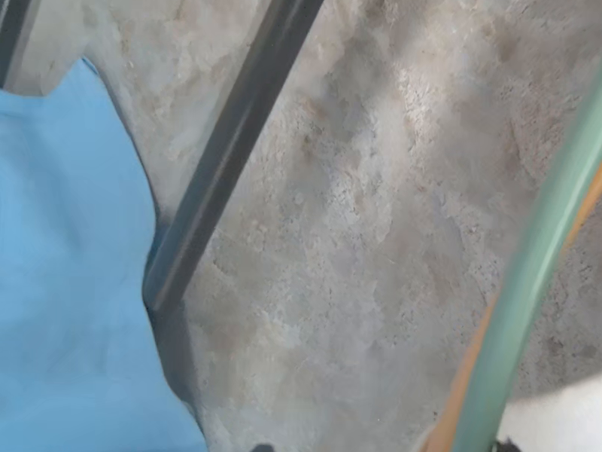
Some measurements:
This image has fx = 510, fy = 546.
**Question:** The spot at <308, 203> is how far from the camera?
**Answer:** around 23.8 cm

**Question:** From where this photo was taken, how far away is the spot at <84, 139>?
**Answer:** around 29.4 cm

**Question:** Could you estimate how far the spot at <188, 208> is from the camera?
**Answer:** around 23.3 cm

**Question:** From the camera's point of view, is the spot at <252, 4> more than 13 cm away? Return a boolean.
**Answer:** true

